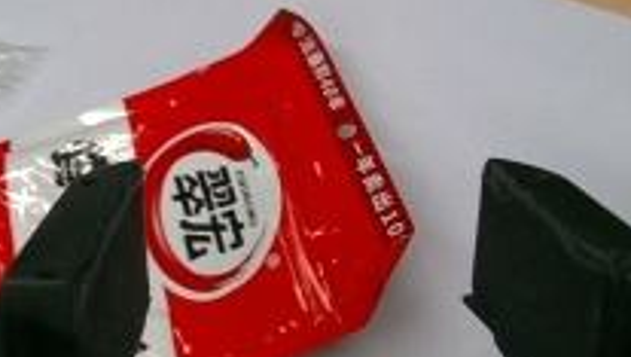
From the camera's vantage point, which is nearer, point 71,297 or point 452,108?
point 71,297

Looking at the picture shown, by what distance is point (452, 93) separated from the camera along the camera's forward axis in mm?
308

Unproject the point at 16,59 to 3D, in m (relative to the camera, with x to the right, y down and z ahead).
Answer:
(-0.162, -0.064, 0.343)

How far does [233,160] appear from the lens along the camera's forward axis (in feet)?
0.937

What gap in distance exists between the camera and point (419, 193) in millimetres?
283

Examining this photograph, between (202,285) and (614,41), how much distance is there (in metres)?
0.215

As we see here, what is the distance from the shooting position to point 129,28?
35.2 centimetres

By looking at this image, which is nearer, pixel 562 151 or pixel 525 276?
pixel 525 276

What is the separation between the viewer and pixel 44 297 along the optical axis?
0.216ft

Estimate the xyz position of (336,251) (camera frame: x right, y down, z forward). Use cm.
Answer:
(0.7, 2.7, 24.4)

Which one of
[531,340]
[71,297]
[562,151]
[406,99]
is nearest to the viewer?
[71,297]

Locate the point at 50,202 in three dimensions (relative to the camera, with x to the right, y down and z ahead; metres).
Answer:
(-0.118, 0.011, 0.284)

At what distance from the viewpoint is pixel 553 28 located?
320mm

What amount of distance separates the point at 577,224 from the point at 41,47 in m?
0.335

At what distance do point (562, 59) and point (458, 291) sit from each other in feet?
0.407

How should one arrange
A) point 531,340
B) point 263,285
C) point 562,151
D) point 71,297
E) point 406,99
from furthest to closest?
point 406,99 > point 562,151 > point 263,285 > point 531,340 > point 71,297

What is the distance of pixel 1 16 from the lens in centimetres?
36.8

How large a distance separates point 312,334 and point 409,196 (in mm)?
80

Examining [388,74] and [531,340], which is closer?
[531,340]

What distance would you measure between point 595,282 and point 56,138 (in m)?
0.281

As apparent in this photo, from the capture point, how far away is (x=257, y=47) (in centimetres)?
31.6

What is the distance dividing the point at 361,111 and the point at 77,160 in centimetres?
13.3

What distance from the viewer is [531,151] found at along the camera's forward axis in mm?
288
